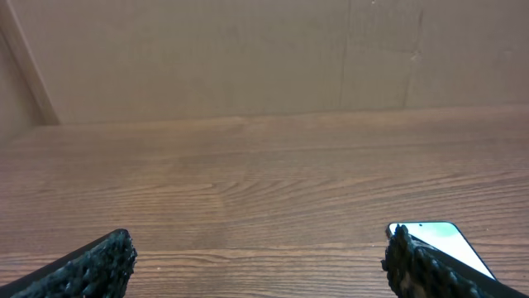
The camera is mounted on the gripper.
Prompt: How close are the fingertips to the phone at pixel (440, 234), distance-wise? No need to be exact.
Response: About 278 mm from the phone at pixel (440, 234).

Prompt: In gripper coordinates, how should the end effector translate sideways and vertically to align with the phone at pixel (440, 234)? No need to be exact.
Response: Go 191 mm to the right and 137 mm down.

